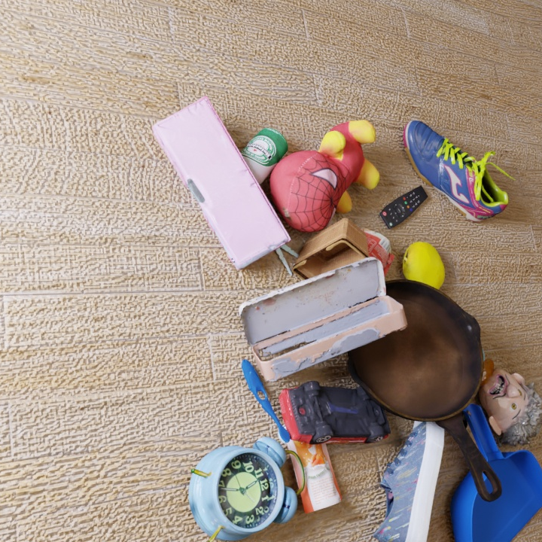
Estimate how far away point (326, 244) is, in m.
1.004
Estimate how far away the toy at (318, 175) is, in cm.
106.4
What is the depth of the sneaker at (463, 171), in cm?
127.5
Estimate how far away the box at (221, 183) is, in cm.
95.9
